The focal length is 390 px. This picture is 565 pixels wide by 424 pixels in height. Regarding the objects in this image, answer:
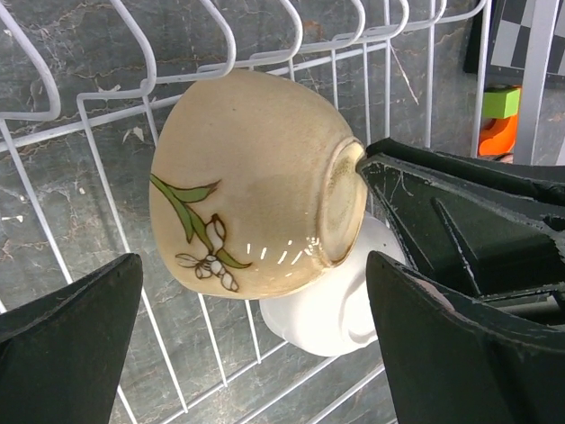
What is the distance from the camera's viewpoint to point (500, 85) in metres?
0.39

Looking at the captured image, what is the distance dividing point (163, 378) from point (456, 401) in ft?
0.74

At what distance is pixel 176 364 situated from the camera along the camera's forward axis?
26.5cm

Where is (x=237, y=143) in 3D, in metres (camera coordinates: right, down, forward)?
(-0.018, -0.027, 0.152)

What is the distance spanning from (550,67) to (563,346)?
45.8 cm

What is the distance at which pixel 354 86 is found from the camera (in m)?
0.29

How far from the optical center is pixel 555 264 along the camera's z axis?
0.537ft

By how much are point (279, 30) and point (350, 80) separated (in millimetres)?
72

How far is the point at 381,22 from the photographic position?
0.29 metres

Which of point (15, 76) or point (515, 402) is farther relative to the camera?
point (15, 76)

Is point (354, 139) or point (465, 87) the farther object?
point (465, 87)

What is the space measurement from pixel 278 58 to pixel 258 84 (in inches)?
3.10

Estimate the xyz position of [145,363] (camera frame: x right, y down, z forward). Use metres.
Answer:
(-0.090, 0.099, 0.249)

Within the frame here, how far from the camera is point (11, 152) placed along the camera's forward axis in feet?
0.56

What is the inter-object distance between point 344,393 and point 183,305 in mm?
238

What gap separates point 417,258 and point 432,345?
10.3cm

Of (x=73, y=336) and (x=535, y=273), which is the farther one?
(x=535, y=273)

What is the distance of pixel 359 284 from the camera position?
0.779 ft

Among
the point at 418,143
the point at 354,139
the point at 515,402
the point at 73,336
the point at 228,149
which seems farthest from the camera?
the point at 418,143

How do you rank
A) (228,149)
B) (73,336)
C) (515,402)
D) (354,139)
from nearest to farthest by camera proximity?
(515,402)
(73,336)
(228,149)
(354,139)

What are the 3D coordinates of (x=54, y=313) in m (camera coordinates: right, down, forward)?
(-0.052, 0.023, 0.085)

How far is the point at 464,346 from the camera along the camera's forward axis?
82 mm

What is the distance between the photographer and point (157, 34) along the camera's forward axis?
0.20 m
